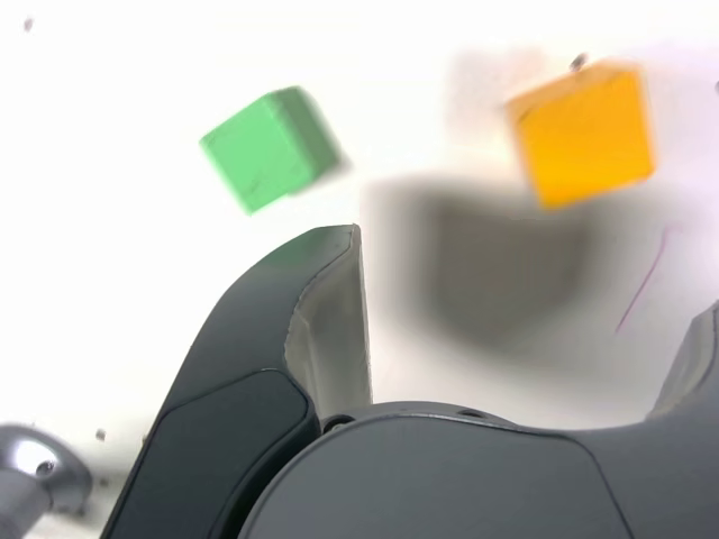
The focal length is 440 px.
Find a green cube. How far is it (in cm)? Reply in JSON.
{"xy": [271, 151], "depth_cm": 18.5}
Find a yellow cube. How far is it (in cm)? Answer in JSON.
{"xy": [580, 126], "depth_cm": 15.7}
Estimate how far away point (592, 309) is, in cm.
23.2
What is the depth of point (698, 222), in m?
0.202
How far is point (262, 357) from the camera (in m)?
0.076
